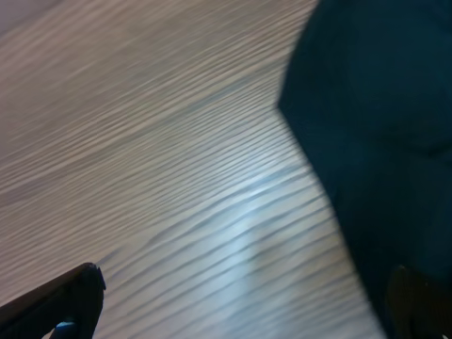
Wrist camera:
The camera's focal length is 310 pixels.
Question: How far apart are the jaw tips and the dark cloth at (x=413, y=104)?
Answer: 19.9 cm

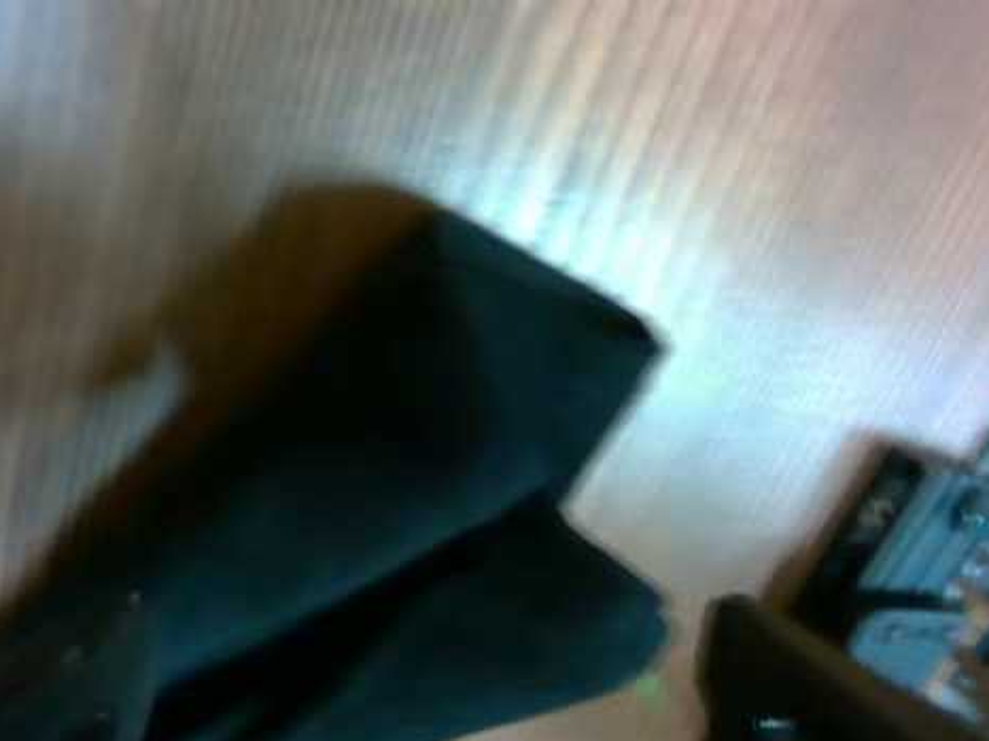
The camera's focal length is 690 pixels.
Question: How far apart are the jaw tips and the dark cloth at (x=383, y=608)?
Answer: 7.5 cm

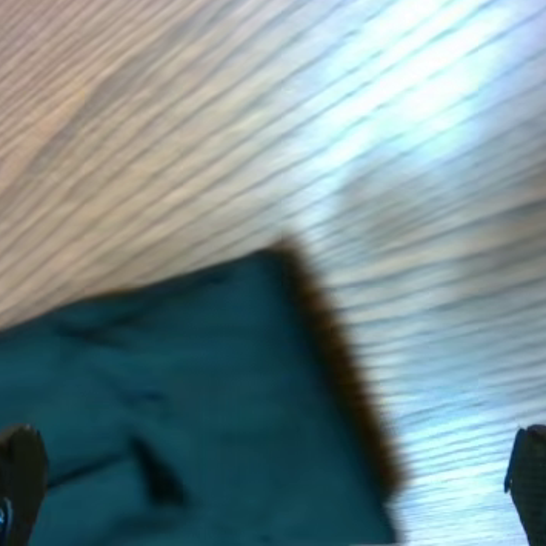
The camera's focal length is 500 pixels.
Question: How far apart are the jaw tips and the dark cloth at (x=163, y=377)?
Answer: 17.3 cm

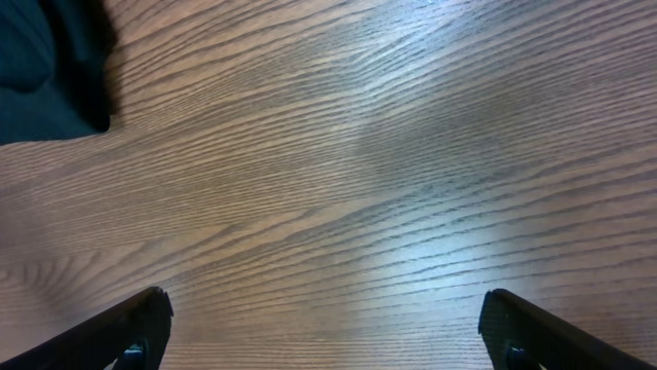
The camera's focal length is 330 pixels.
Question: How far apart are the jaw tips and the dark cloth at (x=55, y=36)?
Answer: 29.5 cm

